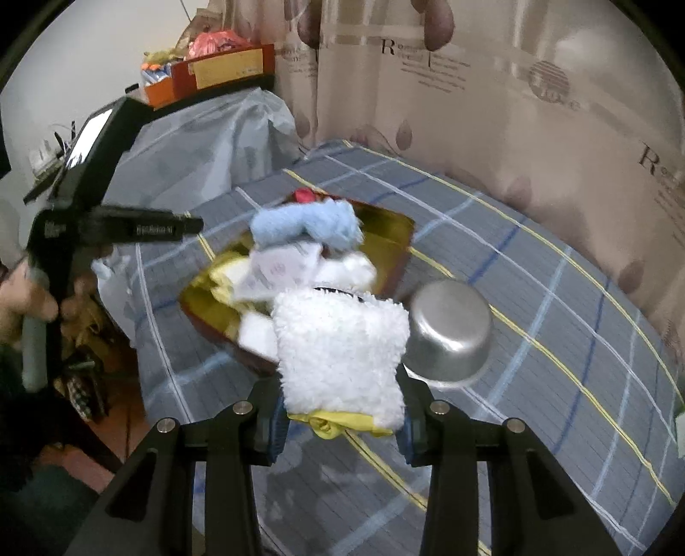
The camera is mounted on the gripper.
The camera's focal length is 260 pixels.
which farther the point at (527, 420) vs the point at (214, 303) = The point at (214, 303)
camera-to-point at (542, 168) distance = 0.321 metres
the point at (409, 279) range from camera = 0.311 metres
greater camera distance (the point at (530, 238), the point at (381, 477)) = The point at (530, 238)
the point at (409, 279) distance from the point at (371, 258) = 0.054 metres
